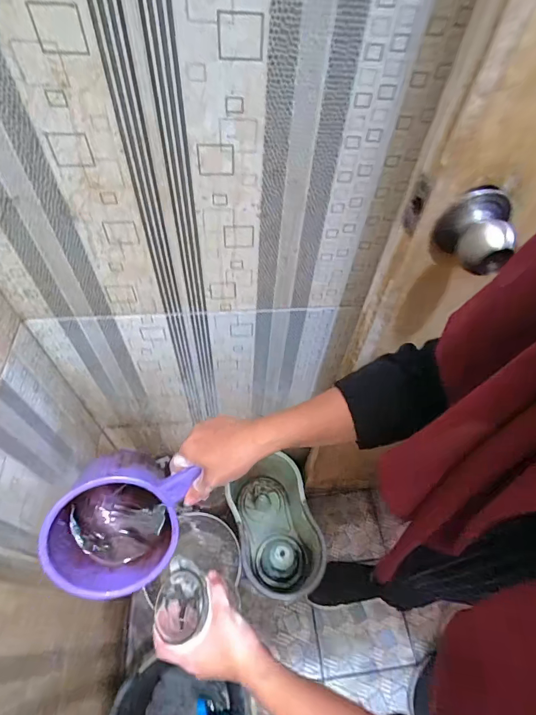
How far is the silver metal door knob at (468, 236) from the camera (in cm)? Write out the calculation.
Endpoints: (479, 186), (478, 276)
Actual span: about 8.8 cm
Apparent span = sqrt((479 - 478)^2 + (276 - 186)^2) = 90 px
Focal length: about 370 px
Depth = focal length * actual span / apparent span = 370 * 8.8 / 90 = 36.2 cm
